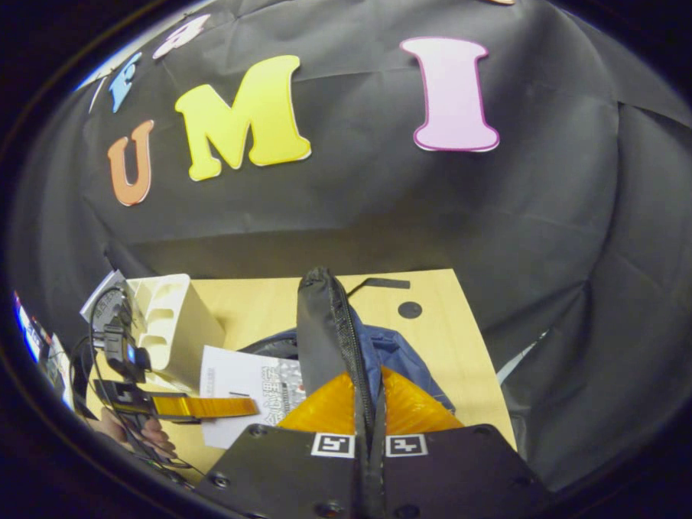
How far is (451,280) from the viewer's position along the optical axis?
24.40 inches

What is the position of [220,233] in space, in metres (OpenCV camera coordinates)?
(-0.357, -0.090, 0.654)

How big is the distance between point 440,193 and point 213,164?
557 mm

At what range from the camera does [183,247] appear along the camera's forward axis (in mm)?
701

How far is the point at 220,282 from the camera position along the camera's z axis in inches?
30.76

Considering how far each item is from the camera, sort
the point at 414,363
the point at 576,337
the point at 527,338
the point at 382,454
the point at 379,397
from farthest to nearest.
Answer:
the point at 527,338 > the point at 576,337 > the point at 414,363 > the point at 379,397 > the point at 382,454

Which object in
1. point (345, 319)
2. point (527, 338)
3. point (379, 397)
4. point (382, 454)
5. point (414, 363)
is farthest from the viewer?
point (527, 338)

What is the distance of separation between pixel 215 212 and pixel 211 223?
4.2cm

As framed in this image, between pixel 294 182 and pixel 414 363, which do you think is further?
pixel 294 182

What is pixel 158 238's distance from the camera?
69.3 cm

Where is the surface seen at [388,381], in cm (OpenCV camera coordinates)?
(2.1, 7.2, 11.6)

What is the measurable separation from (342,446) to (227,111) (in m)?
0.674

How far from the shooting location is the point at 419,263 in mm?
644

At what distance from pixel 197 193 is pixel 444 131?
0.634 metres

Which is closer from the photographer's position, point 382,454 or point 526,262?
point 382,454

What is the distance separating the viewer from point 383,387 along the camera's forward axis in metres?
0.111

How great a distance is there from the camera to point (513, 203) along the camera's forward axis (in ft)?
1.528

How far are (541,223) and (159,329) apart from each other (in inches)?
36.12

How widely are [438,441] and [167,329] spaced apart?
574mm

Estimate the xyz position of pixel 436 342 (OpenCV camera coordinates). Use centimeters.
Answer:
(18.1, 18.6, 46.0)

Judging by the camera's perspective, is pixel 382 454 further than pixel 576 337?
No

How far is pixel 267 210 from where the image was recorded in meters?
0.596

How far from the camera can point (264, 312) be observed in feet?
2.053
